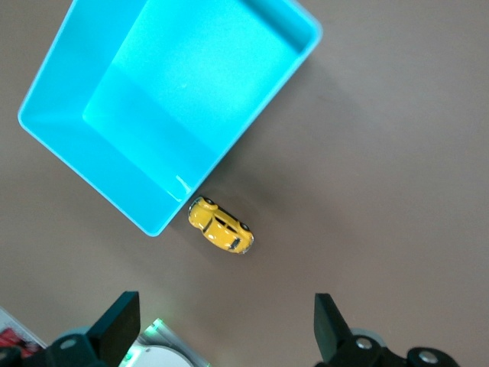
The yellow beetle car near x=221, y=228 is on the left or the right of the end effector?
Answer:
Left.
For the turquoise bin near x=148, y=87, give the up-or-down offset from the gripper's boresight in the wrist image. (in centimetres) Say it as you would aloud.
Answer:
Up: eighteen centimetres.
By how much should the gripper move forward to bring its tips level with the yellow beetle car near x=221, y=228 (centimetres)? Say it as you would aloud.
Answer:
Twenty-eight centimetres.
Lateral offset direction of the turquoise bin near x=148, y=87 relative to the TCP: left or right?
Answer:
Left.
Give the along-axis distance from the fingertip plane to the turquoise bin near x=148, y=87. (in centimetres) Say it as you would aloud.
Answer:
Twenty-nine centimetres.
